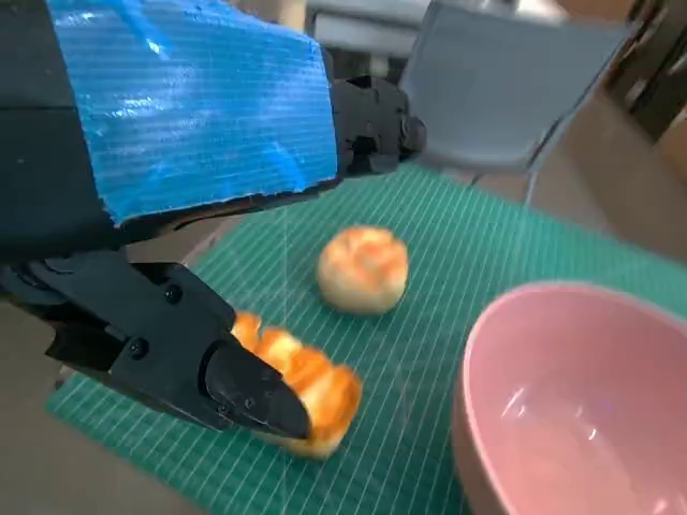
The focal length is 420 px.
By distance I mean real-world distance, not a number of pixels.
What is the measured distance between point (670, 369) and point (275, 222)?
0.33m

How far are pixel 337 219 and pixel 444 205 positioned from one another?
0.427 feet

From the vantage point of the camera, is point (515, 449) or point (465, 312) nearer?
point (515, 449)

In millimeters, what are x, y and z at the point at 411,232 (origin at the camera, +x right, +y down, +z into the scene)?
(71, -29, 431)

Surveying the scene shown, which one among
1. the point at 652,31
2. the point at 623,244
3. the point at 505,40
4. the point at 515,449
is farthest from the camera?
the point at 652,31

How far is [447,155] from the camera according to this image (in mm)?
1006

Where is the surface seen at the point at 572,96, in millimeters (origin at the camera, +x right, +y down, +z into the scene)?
(495, -353, 897)

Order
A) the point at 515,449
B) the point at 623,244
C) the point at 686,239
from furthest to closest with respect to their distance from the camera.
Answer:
the point at 686,239 > the point at 623,244 > the point at 515,449

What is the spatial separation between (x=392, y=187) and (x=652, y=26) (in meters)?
3.02

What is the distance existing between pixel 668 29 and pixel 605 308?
300.5 cm

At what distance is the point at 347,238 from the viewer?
345 millimetres

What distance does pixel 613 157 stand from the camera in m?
2.12

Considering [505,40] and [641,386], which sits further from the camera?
[505,40]

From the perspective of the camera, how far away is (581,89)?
88.7 centimetres

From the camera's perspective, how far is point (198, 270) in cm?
35.2

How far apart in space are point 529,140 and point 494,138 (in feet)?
0.28

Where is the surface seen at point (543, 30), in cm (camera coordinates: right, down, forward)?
(38.7, -44.2, 80.1)

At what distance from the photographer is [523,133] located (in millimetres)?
964

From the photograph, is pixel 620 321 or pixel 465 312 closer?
pixel 620 321

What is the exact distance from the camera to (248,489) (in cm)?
24.3

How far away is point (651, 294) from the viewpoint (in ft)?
1.38

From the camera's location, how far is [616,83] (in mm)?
2766

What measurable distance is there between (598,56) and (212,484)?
3.267 ft
